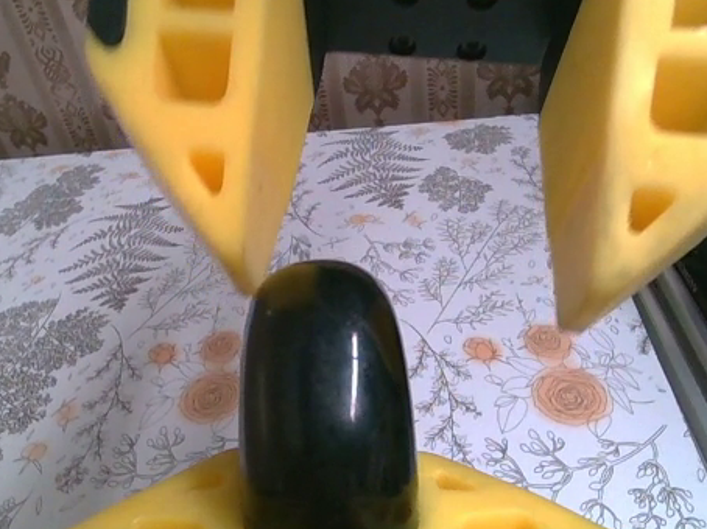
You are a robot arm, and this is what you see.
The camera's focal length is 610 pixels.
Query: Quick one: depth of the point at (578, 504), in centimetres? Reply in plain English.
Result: The range from the camera to the point at (578, 504) is 28.3 cm.
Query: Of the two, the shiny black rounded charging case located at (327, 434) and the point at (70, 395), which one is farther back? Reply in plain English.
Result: Of the shiny black rounded charging case located at (327, 434) and the point at (70, 395), the one with the larger depth is the point at (70, 395).
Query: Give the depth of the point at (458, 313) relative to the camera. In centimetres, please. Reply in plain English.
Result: The scene depth at the point at (458, 313) is 39.1 cm.
